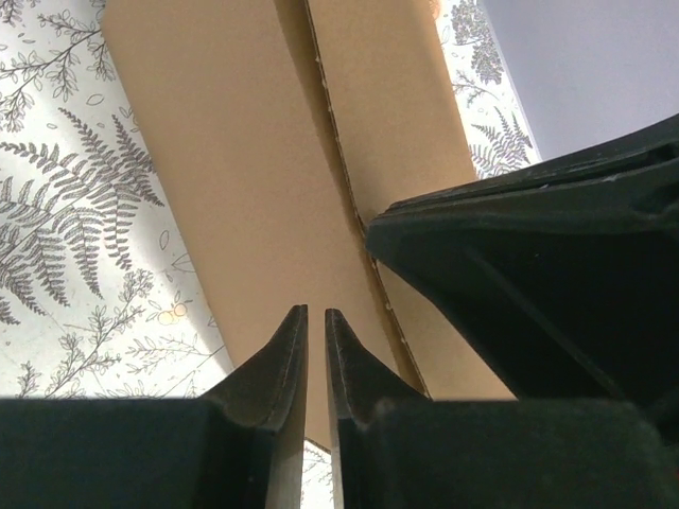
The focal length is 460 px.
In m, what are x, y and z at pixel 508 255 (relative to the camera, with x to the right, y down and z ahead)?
(0.038, 0.000, 0.104)

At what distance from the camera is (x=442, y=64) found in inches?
6.58

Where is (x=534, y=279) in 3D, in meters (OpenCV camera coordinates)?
(0.043, 0.006, 0.102)

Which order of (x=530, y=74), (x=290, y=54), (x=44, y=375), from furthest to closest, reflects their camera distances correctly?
(x=530, y=74) → (x=44, y=375) → (x=290, y=54)

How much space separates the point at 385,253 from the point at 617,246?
0.06m

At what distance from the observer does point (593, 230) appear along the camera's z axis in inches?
3.26

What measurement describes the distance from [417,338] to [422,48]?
101 millimetres

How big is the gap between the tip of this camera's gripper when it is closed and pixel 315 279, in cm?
3.7

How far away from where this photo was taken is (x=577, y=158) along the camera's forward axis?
0.359 ft

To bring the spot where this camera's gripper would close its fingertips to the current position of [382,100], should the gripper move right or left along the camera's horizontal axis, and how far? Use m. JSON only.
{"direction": "right", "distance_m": 0.021}

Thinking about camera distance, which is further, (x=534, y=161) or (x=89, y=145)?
(x=534, y=161)

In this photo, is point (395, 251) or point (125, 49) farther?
point (125, 49)

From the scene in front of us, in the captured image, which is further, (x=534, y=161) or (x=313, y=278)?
(x=534, y=161)

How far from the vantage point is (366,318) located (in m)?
0.17

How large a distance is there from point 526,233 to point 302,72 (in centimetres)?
8.8

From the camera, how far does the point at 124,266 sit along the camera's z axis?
27.3cm

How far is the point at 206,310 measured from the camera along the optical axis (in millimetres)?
300

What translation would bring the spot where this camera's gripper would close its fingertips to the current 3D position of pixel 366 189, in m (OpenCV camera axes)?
(0.015, -0.041, -0.001)

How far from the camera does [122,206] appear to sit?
273 mm

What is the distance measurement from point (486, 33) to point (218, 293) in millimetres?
386

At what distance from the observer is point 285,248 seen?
194 mm

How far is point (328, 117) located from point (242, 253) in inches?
4.13

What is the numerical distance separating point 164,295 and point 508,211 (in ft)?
0.79

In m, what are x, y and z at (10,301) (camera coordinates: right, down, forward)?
(-0.179, 0.026, 0.240)

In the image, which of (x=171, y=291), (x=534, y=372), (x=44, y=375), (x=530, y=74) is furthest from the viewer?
(x=530, y=74)

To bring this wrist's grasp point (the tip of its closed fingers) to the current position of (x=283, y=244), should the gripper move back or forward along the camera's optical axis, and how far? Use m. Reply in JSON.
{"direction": "forward", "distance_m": 0.045}

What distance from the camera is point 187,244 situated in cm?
29.0
